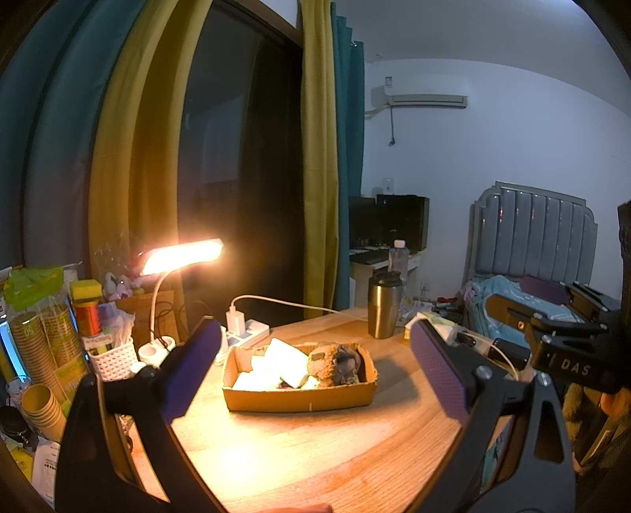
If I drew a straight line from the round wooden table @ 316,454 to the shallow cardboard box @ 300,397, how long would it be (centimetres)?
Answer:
10.0 centimetres
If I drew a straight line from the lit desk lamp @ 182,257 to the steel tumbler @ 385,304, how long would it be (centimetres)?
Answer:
46.1 centimetres
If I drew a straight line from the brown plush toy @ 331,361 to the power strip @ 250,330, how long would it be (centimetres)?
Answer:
28.8 centimetres
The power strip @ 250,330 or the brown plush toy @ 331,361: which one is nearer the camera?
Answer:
The brown plush toy
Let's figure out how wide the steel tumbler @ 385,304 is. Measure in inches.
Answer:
3.2 inches
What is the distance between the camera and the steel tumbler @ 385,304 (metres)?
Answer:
0.565 metres
